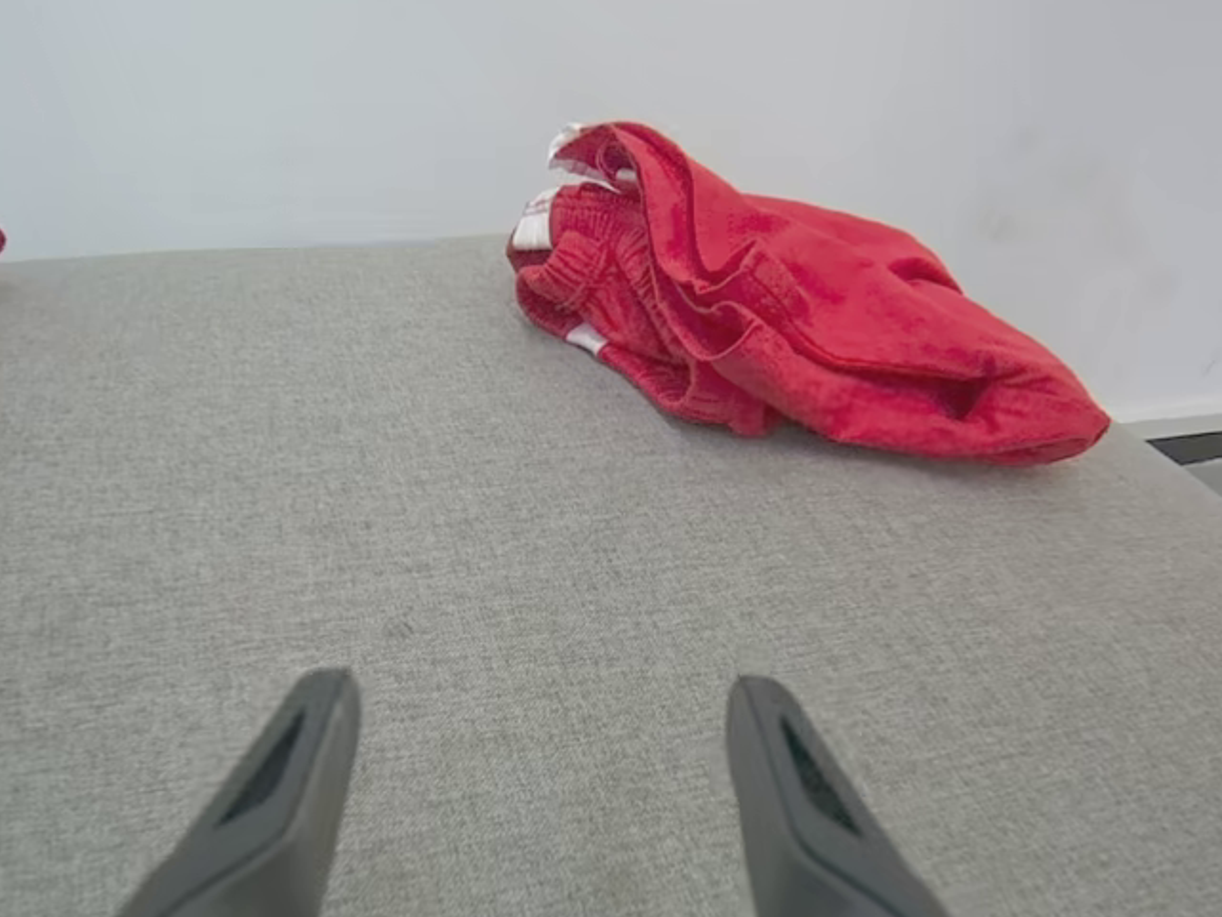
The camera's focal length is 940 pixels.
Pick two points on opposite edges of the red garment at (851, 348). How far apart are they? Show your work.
Physical span ≈ 20.7 cm
Edges: (526, 215), (1087, 446)
Span in the image = √((1087 − 526)² + (446 − 215)²) = 607 px
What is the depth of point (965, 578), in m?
0.24
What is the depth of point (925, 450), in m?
0.28
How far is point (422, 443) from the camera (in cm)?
26.9
